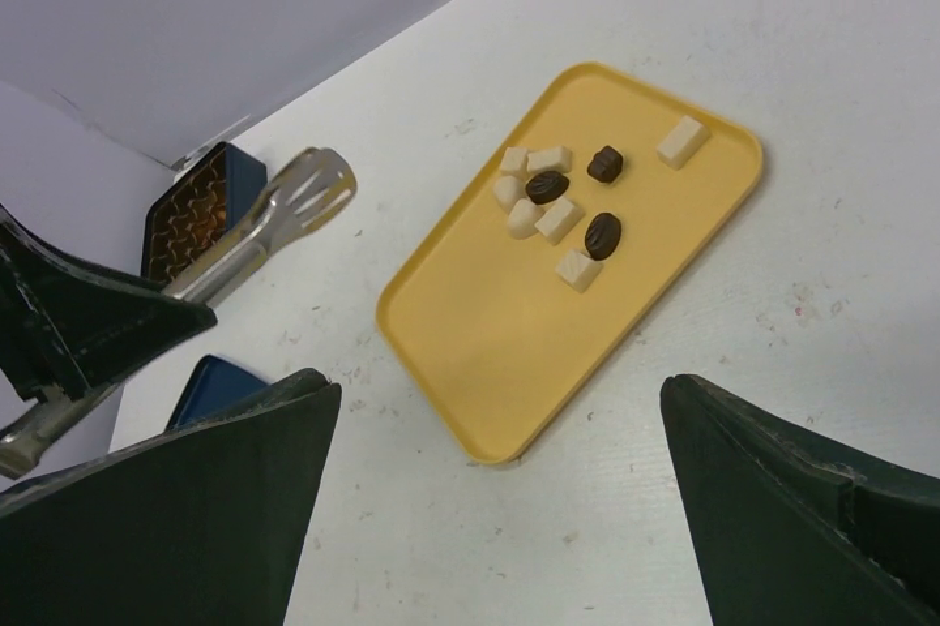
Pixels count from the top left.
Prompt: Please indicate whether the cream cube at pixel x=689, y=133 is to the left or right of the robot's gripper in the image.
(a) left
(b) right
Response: b

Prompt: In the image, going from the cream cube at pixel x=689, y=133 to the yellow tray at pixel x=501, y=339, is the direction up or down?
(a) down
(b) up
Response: a

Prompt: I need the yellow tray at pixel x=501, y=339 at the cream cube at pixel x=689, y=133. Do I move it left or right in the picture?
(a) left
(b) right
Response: b

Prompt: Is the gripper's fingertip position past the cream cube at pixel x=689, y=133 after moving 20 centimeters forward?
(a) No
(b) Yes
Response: a

